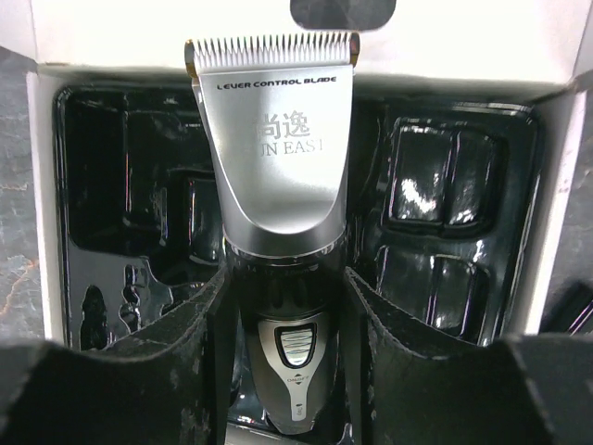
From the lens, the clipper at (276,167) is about 0.098 meters away.
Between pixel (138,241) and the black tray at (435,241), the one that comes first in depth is the black tray at (435,241).
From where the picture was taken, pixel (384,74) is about 0.156 meters away.
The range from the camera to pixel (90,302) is 0.225 meters.
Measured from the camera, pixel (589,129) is 0.190 meters away.
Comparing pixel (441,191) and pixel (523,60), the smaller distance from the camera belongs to pixel (523,60).
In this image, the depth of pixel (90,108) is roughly 0.211 meters.
